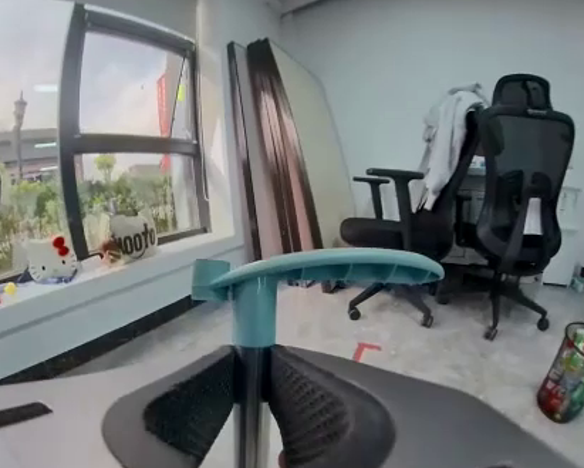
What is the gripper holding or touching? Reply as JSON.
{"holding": null, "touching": null}
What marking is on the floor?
There is a red angled mark on the pale floor.
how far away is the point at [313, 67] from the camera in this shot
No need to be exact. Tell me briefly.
Around 1.99 metres.
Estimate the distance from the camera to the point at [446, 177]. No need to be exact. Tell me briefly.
0.96 metres or so.
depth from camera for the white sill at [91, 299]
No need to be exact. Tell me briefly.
Estimated at 0.68 metres.
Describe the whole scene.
This is a pale-walled room with a window on the left and two black office chairs on the right. Several tall panels lean against the wall between them. A teal and black device fills the foreground.
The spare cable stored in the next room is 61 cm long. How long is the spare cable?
61 cm
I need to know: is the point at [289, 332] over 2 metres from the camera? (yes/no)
no
